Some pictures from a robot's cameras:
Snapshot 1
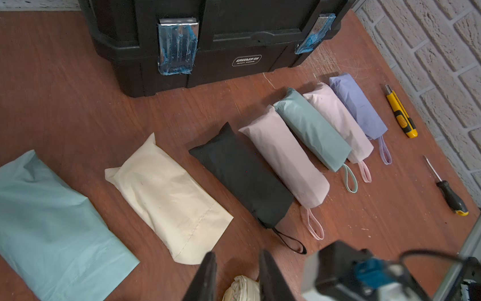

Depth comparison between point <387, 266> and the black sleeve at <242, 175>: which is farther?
black sleeve at <242, 175>
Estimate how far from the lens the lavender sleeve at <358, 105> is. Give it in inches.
17.8
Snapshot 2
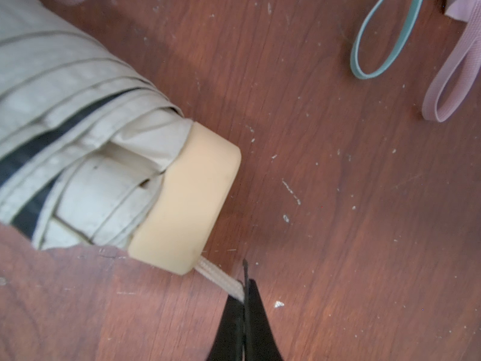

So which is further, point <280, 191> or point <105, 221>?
point <280, 191>
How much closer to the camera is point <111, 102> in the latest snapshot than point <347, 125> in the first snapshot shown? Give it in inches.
13.5
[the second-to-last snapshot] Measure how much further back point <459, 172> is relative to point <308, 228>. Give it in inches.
10.8
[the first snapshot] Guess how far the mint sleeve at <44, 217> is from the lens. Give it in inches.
8.3
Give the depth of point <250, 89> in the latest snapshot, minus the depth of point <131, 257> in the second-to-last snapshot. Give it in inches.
-4.9
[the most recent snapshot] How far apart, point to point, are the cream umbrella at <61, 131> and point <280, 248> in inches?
4.4
